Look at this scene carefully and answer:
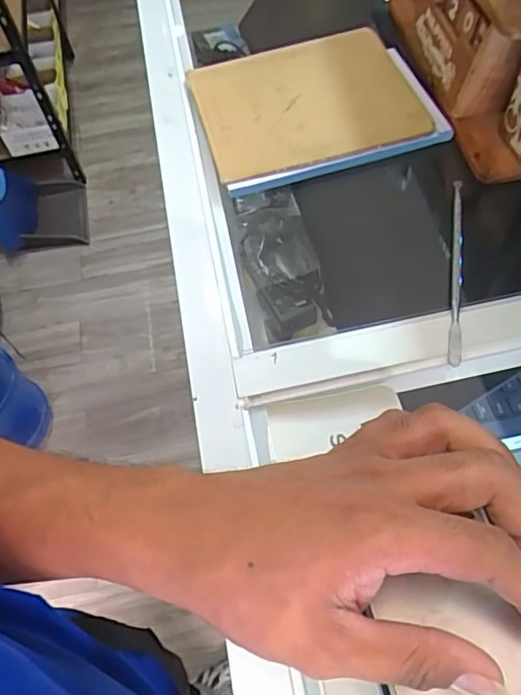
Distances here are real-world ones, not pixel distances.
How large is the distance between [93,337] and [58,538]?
1381 mm

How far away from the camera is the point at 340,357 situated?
0.32 metres

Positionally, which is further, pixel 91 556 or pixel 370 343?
pixel 370 343

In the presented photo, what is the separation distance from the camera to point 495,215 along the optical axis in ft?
1.37

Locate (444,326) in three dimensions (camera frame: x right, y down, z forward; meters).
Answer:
(0.105, -0.012, 0.309)

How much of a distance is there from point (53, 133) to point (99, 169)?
0.917 ft

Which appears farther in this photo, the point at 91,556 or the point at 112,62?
the point at 112,62

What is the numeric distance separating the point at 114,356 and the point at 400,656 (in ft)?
4.59

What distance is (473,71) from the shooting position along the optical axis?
36.9 cm

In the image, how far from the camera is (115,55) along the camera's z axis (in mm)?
2200

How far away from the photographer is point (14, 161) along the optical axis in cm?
179.0

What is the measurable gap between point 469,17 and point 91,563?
40.5 cm

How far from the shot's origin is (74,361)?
1.53m

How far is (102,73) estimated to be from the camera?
2102 millimetres

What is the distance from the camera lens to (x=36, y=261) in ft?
5.67

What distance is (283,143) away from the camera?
40.0cm

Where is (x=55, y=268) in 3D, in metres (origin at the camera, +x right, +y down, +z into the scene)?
(-0.612, -0.235, 1.718)

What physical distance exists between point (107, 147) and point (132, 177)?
5.68 inches

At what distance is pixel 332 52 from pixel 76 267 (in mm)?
1399

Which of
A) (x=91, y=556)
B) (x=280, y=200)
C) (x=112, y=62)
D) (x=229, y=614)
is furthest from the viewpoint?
(x=112, y=62)

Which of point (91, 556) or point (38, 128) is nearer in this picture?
point (91, 556)

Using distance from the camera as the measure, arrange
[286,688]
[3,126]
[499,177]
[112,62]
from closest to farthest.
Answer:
[286,688], [499,177], [3,126], [112,62]

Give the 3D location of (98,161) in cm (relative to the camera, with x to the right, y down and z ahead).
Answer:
(-56.8, -65.4, 201.9)
